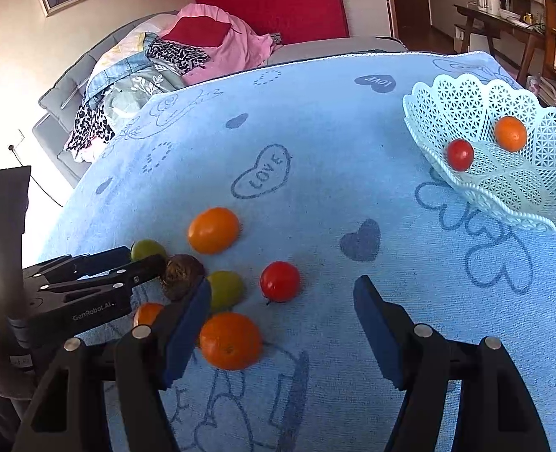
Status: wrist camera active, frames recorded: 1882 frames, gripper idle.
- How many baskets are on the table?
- One basket
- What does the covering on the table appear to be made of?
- It appears to be made of woven fabric.
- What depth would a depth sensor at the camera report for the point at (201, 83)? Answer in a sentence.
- The camera sees the point at (201, 83) at a depth of 20.0 in.
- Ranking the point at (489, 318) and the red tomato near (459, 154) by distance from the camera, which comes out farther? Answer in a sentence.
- As for the point at (489, 318) and the red tomato near (459, 154), the farther away is the red tomato near (459, 154).
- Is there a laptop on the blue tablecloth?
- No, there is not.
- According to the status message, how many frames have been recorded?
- 1882 frames
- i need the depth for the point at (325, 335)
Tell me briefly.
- The depth of the point at (325, 335) is 6.1 in.
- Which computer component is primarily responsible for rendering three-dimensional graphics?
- The graphics processing unit (GPU)
